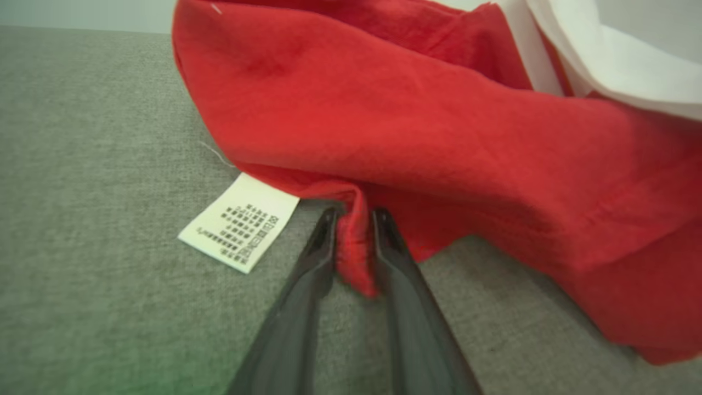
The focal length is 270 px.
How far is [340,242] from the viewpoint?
0.086m

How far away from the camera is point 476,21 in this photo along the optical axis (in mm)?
112

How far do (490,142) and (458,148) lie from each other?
0.010 metres

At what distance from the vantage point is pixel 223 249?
0.083 metres

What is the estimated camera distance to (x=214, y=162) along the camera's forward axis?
0.345ft

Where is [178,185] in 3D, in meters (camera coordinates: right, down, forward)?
(-0.059, -0.002, 0.094)

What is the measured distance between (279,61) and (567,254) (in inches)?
4.29

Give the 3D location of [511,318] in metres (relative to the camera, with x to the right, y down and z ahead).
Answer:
(0.059, 0.046, 0.095)

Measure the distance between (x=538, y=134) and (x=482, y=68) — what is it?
0.054 m

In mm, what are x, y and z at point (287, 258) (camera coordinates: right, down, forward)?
(-19, 22, 88)

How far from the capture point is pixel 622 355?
9.8 centimetres

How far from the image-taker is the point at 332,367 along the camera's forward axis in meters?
0.072

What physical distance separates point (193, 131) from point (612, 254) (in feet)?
0.511

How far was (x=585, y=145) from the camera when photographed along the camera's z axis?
0.076m

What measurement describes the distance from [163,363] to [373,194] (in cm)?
7.5

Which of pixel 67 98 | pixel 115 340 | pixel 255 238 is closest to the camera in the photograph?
pixel 115 340

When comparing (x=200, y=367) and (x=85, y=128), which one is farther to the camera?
(x=85, y=128)

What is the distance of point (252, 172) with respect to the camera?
0.334 feet

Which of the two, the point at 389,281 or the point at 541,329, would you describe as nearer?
the point at 389,281

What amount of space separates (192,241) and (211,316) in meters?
0.024

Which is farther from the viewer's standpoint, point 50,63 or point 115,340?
point 50,63

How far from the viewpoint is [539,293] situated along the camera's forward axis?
10.5 cm

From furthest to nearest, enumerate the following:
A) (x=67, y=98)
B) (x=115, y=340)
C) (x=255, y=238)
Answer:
1. (x=67, y=98)
2. (x=255, y=238)
3. (x=115, y=340)
